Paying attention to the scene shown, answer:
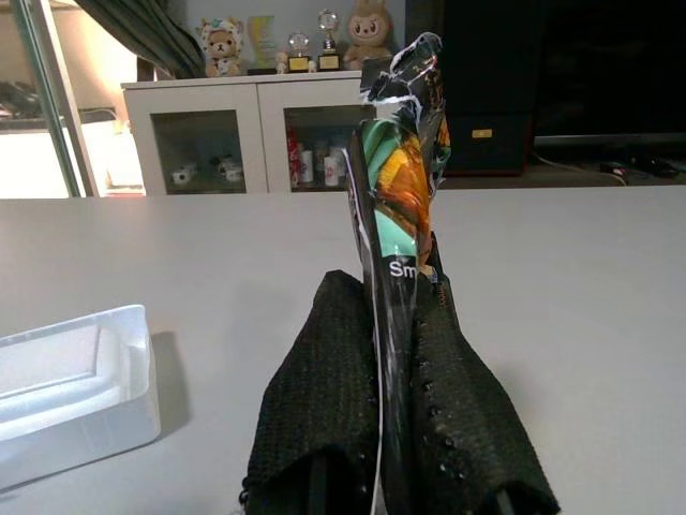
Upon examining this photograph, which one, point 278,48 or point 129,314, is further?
point 278,48

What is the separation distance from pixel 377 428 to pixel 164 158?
1138 millimetres

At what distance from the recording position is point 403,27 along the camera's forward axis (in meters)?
1.142

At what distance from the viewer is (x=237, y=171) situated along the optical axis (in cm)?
112.6

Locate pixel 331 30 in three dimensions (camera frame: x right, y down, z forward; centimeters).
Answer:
(-2.7, -59.2, 113.6)

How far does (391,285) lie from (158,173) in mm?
1120

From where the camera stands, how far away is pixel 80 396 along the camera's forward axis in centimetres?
21.2

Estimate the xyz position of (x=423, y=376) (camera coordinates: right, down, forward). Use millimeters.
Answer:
(12, 18, 64)

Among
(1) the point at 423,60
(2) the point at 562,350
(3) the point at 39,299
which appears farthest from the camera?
(3) the point at 39,299

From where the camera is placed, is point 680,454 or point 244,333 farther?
point 244,333

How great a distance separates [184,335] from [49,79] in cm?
140.1

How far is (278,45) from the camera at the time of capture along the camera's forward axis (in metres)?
1.153

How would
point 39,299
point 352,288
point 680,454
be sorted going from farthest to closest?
point 39,299 > point 680,454 > point 352,288

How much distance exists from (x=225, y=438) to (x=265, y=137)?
0.909 m

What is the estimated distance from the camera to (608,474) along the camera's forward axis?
17.9cm

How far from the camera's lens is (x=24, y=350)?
245 mm

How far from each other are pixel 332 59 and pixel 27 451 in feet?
3.720

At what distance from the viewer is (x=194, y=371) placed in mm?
253

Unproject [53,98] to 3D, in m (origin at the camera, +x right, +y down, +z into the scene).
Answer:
(-0.895, -0.482, 1.328)

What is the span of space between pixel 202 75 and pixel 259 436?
134.5 cm

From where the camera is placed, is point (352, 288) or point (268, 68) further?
point (268, 68)

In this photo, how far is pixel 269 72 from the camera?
1.166 m

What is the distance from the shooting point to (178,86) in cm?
98.9
